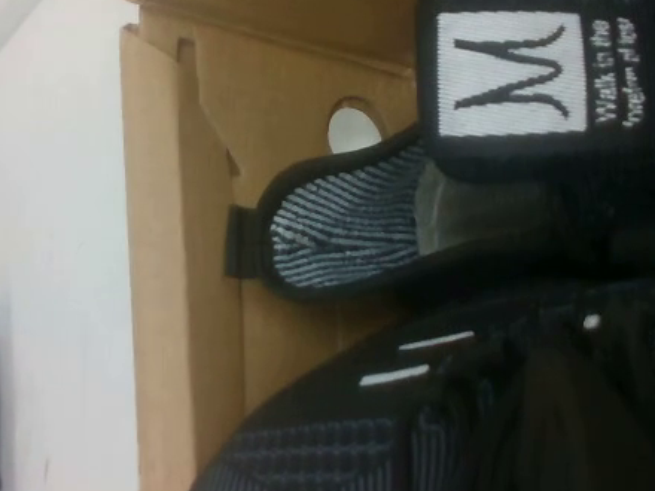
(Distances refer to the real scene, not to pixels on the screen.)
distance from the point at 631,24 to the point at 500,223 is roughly 0.061 metres
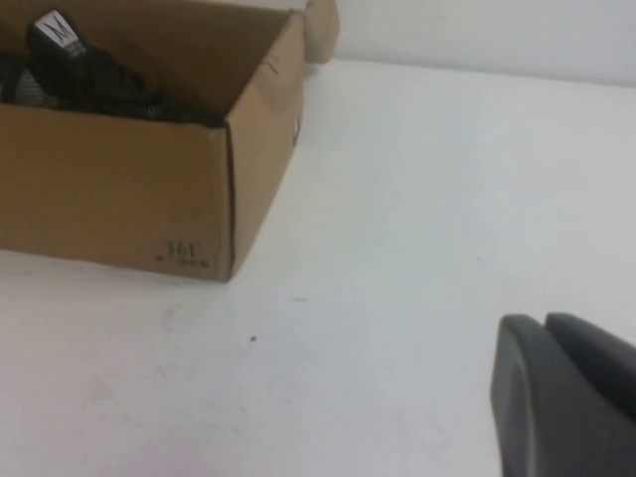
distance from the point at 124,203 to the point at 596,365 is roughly 0.330 metres
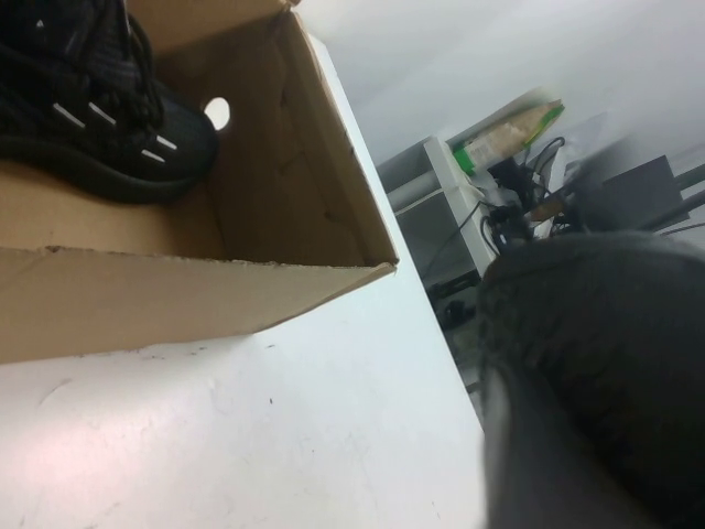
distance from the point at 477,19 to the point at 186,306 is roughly 0.869 metres
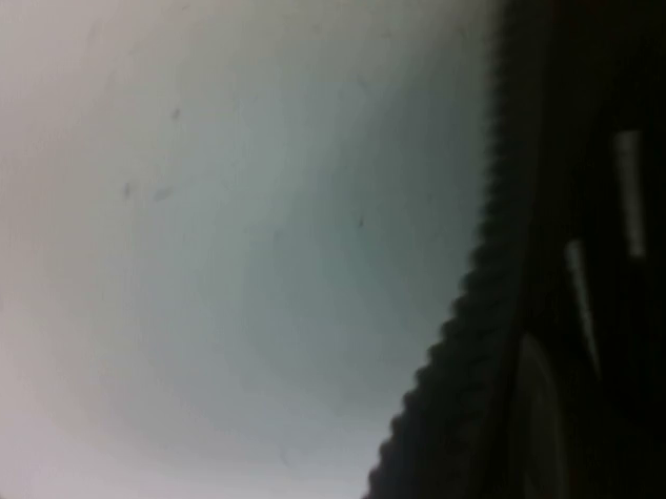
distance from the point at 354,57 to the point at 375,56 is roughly 0.007 metres
